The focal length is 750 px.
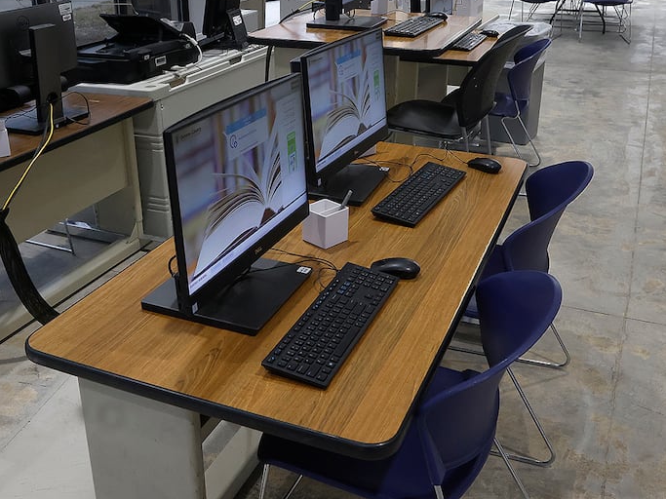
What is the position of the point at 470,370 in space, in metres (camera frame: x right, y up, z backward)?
(0.50, -0.44, -2.85)

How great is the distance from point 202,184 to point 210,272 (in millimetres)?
237

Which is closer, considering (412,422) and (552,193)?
(412,422)

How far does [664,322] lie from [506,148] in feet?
8.02

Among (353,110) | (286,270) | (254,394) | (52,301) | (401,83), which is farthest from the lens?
(401,83)

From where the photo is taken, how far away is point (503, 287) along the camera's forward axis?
2.06m

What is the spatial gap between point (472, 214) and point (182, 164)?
3.76ft

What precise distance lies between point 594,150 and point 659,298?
220cm

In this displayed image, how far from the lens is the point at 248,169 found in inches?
70.9

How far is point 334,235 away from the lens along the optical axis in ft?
7.18

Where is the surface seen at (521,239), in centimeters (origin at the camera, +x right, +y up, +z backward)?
(60, 4, -244)

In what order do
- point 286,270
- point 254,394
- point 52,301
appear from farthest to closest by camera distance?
point 52,301 → point 286,270 → point 254,394

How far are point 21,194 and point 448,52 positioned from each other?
2.70m

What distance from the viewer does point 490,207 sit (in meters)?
2.47

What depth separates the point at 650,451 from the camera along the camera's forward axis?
2.67m

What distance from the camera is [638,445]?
106 inches

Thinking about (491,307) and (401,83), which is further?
(401,83)

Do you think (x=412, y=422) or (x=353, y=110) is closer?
(x=412, y=422)

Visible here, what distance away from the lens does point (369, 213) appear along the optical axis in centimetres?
240

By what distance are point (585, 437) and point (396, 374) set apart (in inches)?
53.5

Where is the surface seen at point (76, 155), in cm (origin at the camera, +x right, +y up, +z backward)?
(-123, 46, -350)

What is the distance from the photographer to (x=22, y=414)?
110 inches

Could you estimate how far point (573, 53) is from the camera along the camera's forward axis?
861cm
